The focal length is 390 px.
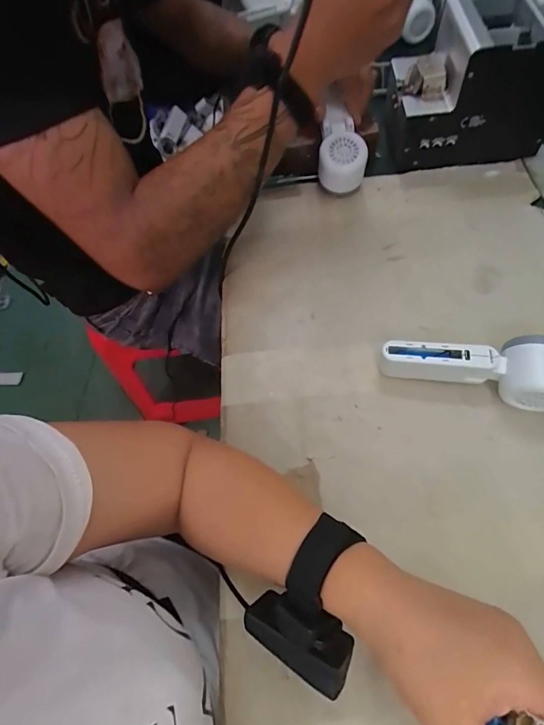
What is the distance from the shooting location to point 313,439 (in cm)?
37.3

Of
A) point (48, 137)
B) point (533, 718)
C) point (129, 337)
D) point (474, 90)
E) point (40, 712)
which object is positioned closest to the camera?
point (40, 712)

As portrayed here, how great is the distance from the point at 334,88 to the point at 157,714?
0.568m

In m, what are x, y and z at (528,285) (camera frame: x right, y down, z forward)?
(0.285, -0.086, 0.413)

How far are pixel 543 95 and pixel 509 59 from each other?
68mm

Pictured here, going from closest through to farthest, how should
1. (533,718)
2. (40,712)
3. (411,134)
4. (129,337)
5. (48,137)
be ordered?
(40,712) < (533,718) < (48,137) < (411,134) < (129,337)

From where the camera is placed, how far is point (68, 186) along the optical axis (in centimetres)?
33.8

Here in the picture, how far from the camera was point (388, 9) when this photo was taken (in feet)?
0.990

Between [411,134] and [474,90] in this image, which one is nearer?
[474,90]

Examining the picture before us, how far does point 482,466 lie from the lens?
35.1 cm

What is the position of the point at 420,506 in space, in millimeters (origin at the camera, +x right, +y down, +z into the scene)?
(132, 127, 347)

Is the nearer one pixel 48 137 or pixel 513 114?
pixel 48 137

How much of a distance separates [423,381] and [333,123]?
337 mm

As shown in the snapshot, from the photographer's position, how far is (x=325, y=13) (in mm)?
268

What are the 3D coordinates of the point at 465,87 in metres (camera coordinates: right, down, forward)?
(0.211, -0.299, 0.398)

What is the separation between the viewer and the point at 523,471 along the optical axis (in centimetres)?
34.2

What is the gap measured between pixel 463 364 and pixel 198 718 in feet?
1.023

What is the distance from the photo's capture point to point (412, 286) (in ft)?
1.424

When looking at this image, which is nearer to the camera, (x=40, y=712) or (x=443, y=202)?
(x=40, y=712)

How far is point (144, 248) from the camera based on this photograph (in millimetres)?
371

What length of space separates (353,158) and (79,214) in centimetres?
30.0

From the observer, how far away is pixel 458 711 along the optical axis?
0.195 meters

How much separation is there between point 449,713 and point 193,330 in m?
0.532
